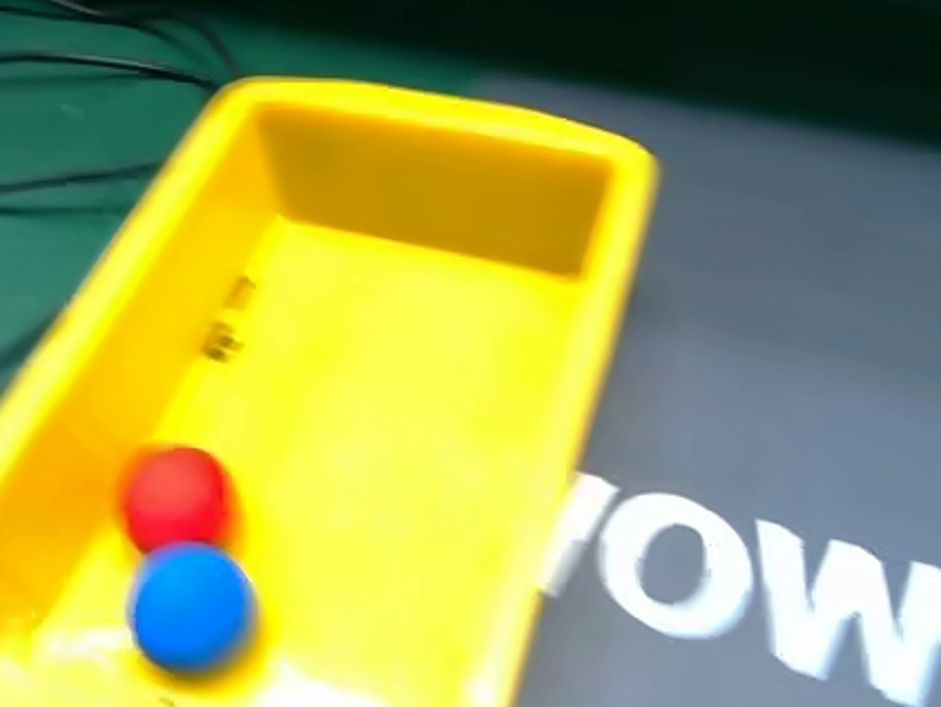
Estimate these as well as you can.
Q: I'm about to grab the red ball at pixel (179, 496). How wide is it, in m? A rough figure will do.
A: 0.03 m.
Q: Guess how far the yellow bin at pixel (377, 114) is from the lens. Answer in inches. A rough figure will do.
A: 10 in.
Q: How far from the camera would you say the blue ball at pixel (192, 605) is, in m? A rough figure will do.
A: 0.21 m.
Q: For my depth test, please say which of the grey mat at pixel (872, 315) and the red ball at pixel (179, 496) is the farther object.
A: The grey mat.
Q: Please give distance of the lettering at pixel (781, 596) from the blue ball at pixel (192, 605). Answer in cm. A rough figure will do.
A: 17 cm.
